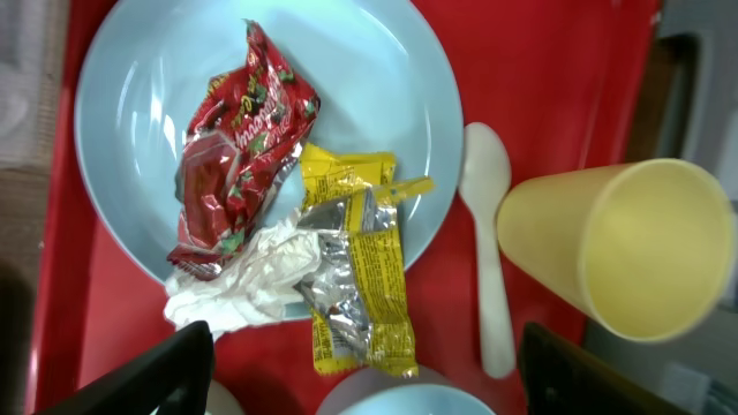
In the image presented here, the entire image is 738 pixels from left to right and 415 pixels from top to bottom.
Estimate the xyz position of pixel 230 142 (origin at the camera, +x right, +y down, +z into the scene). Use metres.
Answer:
(-0.066, -0.032, 0.177)

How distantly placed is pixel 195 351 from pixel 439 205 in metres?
0.145

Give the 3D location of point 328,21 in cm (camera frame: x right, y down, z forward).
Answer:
(-2.2, -10.0, 19.8)

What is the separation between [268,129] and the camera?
0.179 meters

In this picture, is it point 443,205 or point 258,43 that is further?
point 443,205

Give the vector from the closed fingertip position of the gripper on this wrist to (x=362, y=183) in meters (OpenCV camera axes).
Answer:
(-0.002, -0.046, 0.094)

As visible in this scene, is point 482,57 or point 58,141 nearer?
point 58,141

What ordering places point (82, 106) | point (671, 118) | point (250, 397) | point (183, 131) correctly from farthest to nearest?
point (671, 118) → point (250, 397) → point (183, 131) → point (82, 106)

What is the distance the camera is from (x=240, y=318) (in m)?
0.181

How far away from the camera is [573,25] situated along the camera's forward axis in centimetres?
22.5

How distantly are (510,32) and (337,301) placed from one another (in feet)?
0.600

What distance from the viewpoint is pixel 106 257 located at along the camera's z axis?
7.74 inches

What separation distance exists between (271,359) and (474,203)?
0.487 feet

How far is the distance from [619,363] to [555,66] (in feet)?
0.613

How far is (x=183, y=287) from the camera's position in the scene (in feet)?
0.552

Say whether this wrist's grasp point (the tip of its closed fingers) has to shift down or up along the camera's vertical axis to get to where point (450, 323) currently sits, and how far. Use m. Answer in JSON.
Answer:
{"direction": "down", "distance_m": 0.037}

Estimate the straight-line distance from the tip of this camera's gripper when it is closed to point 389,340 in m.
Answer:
0.093

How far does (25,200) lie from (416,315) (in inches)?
8.61

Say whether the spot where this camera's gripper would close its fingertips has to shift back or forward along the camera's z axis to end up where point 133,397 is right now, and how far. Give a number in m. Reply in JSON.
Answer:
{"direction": "back", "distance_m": 0.031}

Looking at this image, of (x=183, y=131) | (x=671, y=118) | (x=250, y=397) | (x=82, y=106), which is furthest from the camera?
(x=671, y=118)

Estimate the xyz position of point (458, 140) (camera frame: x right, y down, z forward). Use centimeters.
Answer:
(4.7, -3.7, 19.9)

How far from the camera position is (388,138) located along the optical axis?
210mm

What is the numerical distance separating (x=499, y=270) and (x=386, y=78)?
0.132 meters

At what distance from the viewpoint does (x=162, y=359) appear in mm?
73

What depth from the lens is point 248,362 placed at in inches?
8.42

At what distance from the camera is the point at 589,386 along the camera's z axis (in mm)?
66

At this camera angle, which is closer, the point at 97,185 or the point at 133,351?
the point at 97,185
